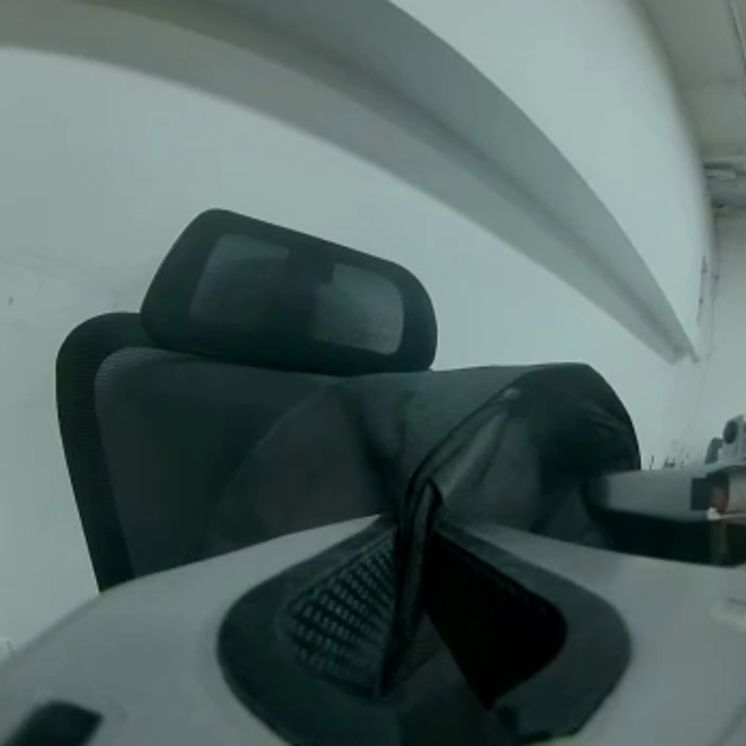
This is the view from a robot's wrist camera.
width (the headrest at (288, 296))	178 mm
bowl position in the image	bowl not visible
